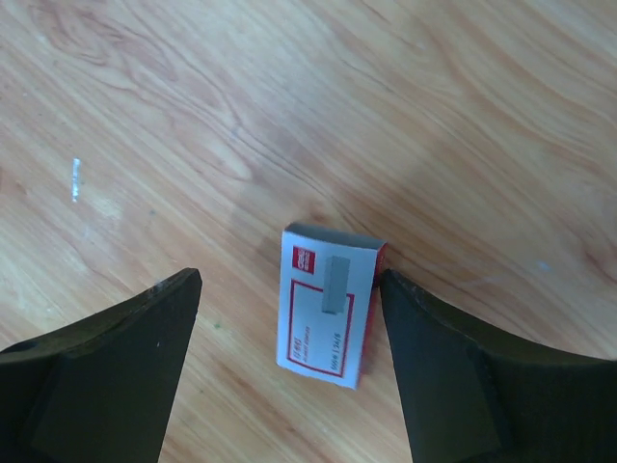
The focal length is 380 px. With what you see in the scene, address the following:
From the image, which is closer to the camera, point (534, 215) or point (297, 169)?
point (534, 215)

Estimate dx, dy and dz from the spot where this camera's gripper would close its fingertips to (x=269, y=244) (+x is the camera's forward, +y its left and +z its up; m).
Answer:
(0.018, 0.010, 0.013)

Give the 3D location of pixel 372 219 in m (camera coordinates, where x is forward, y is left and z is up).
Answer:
(0.145, -0.026, 0.004)

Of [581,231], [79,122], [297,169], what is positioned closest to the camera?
[581,231]

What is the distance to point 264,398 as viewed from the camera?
0.203 meters

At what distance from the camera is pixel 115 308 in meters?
0.100

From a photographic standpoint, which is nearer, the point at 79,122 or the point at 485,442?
the point at 485,442

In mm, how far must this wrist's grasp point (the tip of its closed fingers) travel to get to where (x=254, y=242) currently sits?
29

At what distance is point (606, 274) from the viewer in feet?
0.400

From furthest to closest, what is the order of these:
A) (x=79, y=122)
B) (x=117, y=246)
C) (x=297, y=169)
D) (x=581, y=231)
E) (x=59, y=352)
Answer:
(x=117, y=246) > (x=79, y=122) > (x=297, y=169) > (x=581, y=231) > (x=59, y=352)

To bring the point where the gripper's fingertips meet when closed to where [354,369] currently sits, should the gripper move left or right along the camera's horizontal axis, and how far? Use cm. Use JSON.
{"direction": "right", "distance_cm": 2.7}

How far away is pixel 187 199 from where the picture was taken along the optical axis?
0.175 m

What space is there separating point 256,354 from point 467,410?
5.38 inches

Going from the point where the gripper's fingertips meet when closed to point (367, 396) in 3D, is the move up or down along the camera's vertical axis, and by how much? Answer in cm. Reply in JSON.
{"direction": "down", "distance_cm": 6.0}

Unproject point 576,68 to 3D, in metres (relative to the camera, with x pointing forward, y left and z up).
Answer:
(0.106, -0.078, 0.046)

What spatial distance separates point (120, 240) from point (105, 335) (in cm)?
13.2

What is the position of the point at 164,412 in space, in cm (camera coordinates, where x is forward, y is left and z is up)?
(11.4, 4.3, -5.6)

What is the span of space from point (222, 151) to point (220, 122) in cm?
1.2

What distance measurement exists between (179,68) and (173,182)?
5.0 cm

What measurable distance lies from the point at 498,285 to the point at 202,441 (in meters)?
0.206

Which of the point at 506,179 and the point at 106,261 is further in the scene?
the point at 106,261

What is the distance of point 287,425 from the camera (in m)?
0.204

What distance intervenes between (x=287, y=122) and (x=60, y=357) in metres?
0.107

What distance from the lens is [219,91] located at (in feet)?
0.490

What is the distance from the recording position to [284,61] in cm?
13.6

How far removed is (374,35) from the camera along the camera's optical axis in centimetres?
12.2

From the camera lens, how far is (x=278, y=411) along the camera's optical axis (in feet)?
0.665
